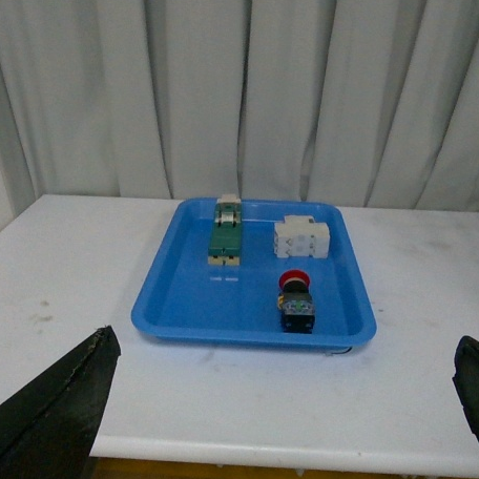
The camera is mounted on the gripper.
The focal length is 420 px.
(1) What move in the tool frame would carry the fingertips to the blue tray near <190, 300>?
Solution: Move the gripper 7 cm left, 25 cm down and 34 cm forward.
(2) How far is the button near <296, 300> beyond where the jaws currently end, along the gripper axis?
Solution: 30 cm more.
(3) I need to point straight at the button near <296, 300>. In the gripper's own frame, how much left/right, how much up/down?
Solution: The sideways and vertical offset from the gripper's axis to the button near <296, 300> is 5 cm right and 22 cm down.
